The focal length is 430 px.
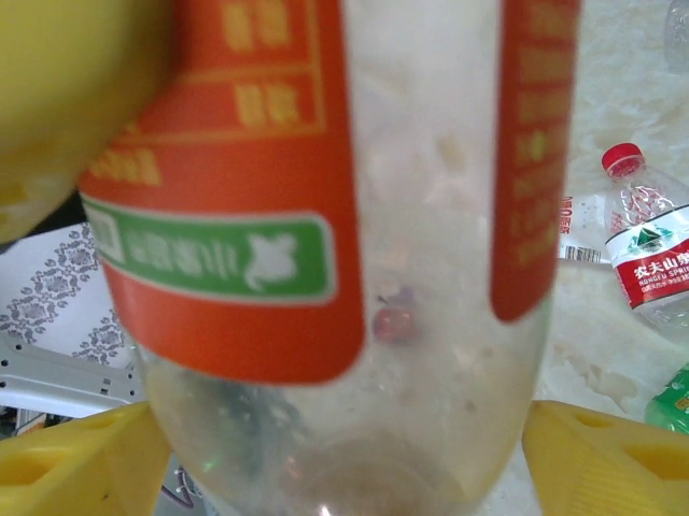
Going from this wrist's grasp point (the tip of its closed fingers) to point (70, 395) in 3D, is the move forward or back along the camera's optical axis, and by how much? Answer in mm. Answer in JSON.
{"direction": "forward", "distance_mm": 317}

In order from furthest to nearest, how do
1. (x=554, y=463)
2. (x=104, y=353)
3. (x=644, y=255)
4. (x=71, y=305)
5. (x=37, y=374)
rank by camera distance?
1. (x=104, y=353)
2. (x=71, y=305)
3. (x=37, y=374)
4. (x=644, y=255)
5. (x=554, y=463)

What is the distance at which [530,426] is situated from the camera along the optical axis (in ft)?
0.30

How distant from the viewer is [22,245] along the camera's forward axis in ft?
2.08

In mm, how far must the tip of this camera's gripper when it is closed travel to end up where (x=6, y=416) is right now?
707

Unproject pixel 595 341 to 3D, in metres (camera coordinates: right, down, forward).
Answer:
(0.234, 0.073, 0.391)

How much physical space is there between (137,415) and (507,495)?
1.276 feet

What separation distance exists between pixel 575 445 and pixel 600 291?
392 mm

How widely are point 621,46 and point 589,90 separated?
0.230 ft

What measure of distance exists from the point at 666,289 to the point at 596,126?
248mm

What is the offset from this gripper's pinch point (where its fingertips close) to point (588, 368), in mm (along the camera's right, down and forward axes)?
(222, 62, 291)

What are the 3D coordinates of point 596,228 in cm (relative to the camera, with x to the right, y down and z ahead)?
(24.4, -3.3, 40.6)

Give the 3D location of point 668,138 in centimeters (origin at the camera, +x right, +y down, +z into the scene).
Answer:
(33.9, -13.1, 44.0)

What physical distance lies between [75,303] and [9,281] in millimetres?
101

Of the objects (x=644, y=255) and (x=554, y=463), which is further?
(x=644, y=255)

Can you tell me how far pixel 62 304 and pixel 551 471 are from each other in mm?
809

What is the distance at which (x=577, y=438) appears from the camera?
0.243 ft

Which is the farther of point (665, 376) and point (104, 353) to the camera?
point (104, 353)

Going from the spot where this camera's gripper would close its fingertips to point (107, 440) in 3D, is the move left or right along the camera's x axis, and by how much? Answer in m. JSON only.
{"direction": "left", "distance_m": 0.041}

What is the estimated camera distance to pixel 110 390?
0.44m

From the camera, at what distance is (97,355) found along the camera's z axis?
0.78 meters

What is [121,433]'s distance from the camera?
75 millimetres

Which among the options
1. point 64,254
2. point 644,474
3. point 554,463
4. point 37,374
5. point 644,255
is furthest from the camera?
point 64,254

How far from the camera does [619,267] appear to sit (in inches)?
14.21

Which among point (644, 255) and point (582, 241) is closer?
point (644, 255)

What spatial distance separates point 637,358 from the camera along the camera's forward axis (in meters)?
0.37

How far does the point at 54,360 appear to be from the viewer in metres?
0.41
